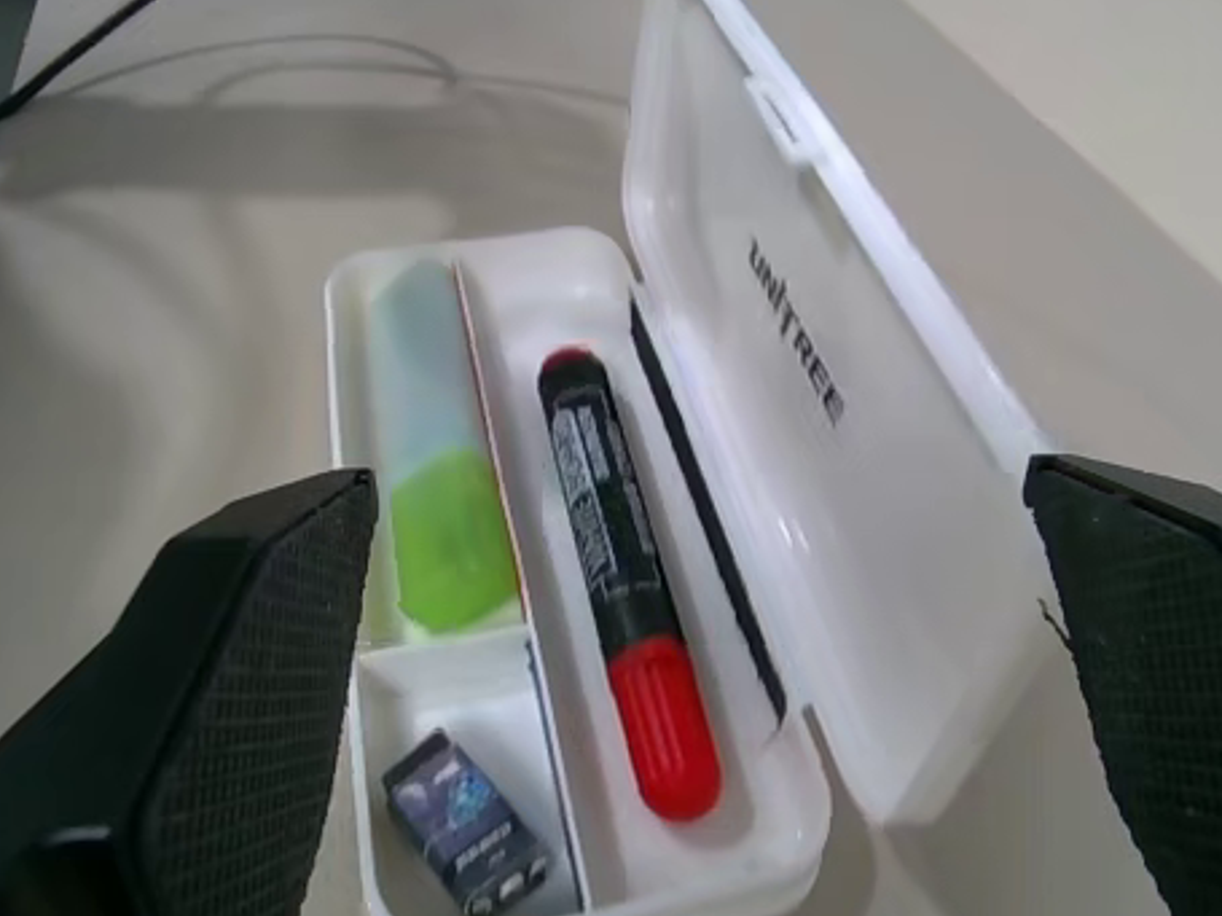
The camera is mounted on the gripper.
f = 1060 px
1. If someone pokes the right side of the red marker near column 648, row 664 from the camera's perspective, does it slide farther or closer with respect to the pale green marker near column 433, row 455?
closer
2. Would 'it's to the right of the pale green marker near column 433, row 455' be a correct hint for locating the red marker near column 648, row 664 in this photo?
yes
